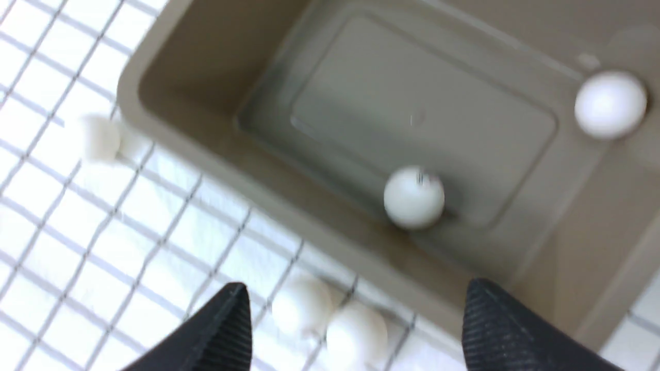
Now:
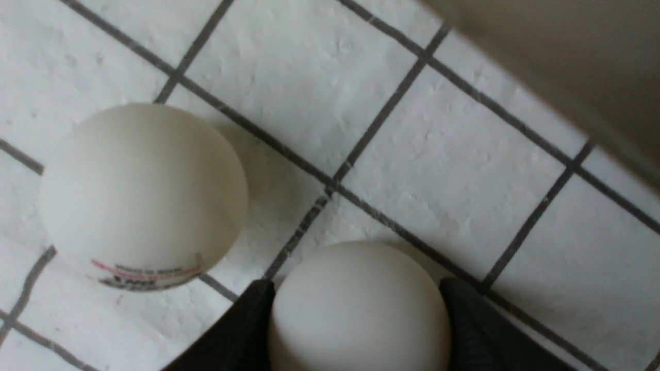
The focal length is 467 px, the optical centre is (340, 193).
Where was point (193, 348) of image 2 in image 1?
on the gripper
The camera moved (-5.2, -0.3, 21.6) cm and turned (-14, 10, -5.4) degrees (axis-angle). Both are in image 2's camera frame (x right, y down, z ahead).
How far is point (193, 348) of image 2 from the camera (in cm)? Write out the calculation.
Same point in image 1: it moves with the camera, so can't triangulate
Depth ≈ 8.5 cm
